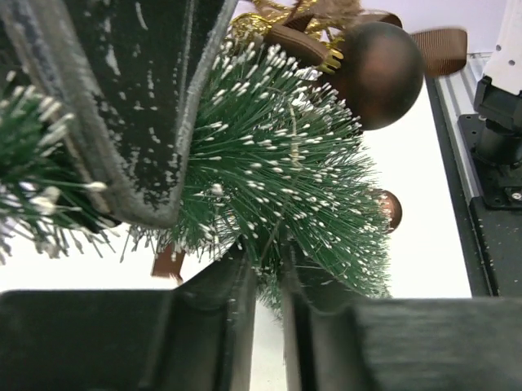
axial distance tip to the brown bauble at x=379, y=77 - 43 mm.
lateral correction for the brown bauble at x=379, y=77 - 47 mm to the right.
